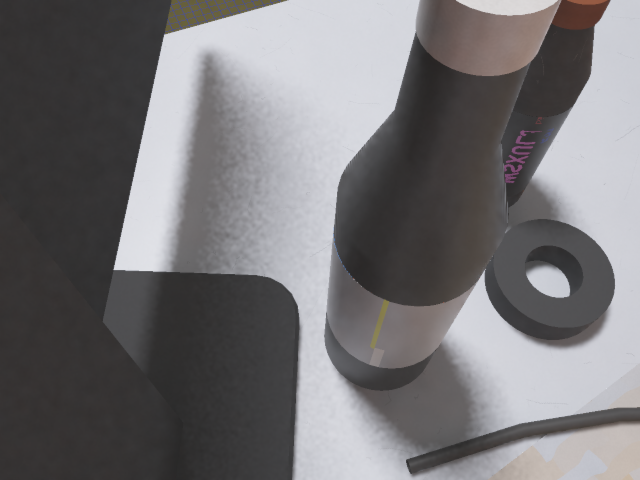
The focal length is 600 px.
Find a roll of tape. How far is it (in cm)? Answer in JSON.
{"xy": [569, 259], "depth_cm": 34.1}
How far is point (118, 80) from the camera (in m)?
0.26
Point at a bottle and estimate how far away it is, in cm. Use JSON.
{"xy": [428, 190], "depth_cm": 17.3}
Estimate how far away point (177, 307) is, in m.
0.33
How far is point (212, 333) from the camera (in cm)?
31.9
